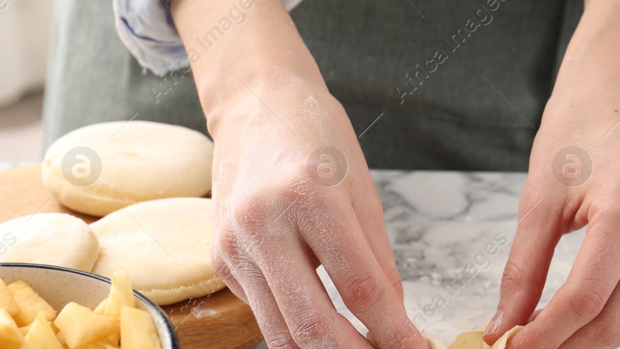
Along its longest axis, the round dough disc located at (126, 165) measures 9.2 centimetres.
The depth of the round dough disc located at (126, 165) is 59.9 centimetres.
